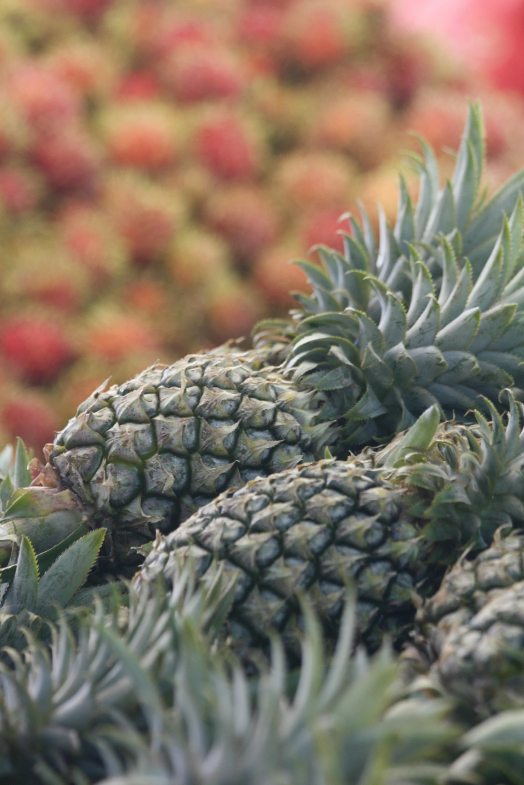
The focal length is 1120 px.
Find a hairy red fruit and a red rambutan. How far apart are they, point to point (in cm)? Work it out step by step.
Hairy red fruit: pixel (202, 73), depth ≈ 71.2 cm
Red rambutan: pixel (143, 215), depth ≈ 63.9 cm
Offset across the image ≈ 10.7 cm
Depth offset = 71.2 − 63.9 = 7.3 cm
Total distance = √(offset across the image² + depth offset²) = √(10.7² + 7.3²) = 13.0 cm
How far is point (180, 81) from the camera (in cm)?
71.6
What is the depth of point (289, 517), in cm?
30.1
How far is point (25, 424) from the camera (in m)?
0.560
